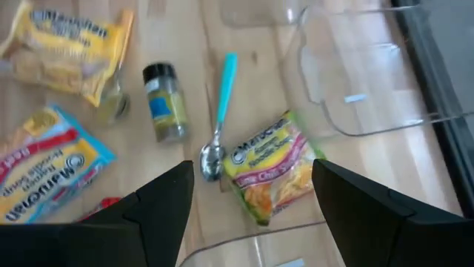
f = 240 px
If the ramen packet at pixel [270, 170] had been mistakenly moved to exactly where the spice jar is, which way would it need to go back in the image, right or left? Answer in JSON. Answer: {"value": "right"}
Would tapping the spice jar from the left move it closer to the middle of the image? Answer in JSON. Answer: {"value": "yes"}
